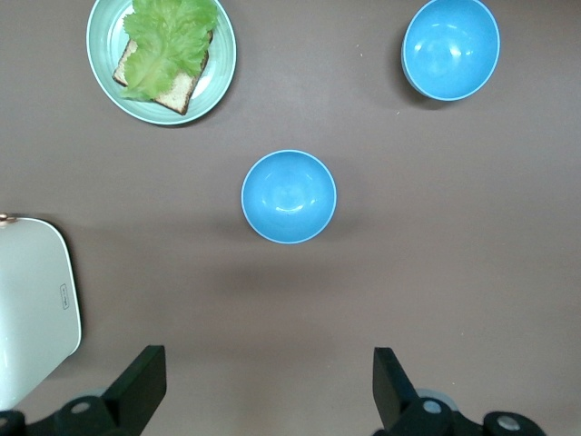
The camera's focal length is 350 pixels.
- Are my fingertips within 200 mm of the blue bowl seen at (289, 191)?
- no
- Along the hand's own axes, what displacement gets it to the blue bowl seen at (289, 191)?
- right by 3 mm, then up by 76 mm, then forward by 383 mm
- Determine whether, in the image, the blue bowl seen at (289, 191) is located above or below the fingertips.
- above
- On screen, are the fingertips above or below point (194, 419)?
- above
